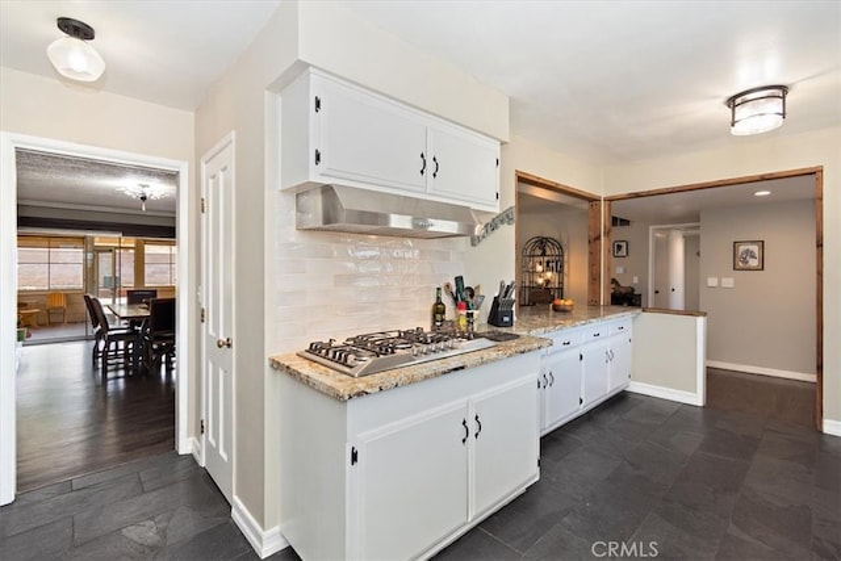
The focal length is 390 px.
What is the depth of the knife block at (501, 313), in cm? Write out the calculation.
Opposite edges: (498, 295), (498, 327)
Physical size ≈ 23.8 cm
Size in the image = 327 - 295 = 32 px
Distance from the camera = focal length · physical size / size in the image = 390 · 23.8 / 32 = 290.1 cm
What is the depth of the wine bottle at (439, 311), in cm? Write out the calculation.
Opposite edges: (439, 286), (437, 329)
Physical size ≈ 28.1 cm
Size in the image = √((439 - 437)² + (329 - 286)²) = 43 px
Distance from the camera = focal length · physical size / size in the image = 390 · 28.1 / 43 = 254.9 cm
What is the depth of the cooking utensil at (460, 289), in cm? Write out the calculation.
Opposite edges: (458, 275), (461, 300)
Physical size ≈ 17.8 cm
Size in the image = √((461 - 458)² + (300 - 275)²) = 25 px
Distance from the camera = focal length · physical size / size in the image = 390 · 17.8 / 25 = 277.7 cm
